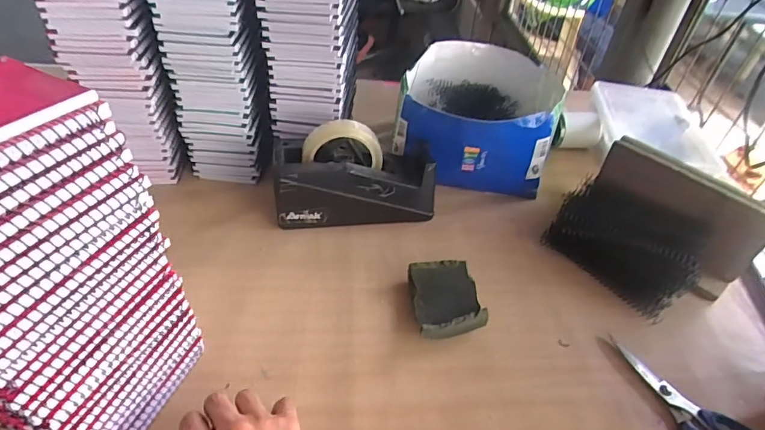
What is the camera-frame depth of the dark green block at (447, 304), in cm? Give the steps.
Edge pixels: (412, 307), (486, 308)
Physical span across the line of sight ≈ 8.1 cm
Span in pixels = √((486 − 412)² + (308 − 307)²) = 74 px
Focal length ≈ 460 px
Depth = focal length × physical span ÷ span in pixels = 460 × 8.1 ÷ 74 = 50.4 cm
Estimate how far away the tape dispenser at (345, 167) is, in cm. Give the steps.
Edge pixels: (273, 177), (435, 167)
Physical span across the line of sight ≈ 20.8 cm
Span in pixels = √((435 − 273)² + (177 − 167)²) = 162 px
Depth = focal length × physical span ÷ span in pixels = 460 × 20.8 ÷ 162 = 59.1 cm
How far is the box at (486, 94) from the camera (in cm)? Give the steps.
Edge pixels: (398, 99), (557, 124)
Physical span across the line of sight ≈ 24.4 cm
Span in pixels = √((557 − 398)² + (124 − 99)²) = 161 px
Depth = focal length × physical span ÷ span in pixels = 460 × 24.4 ÷ 161 = 69.7 cm
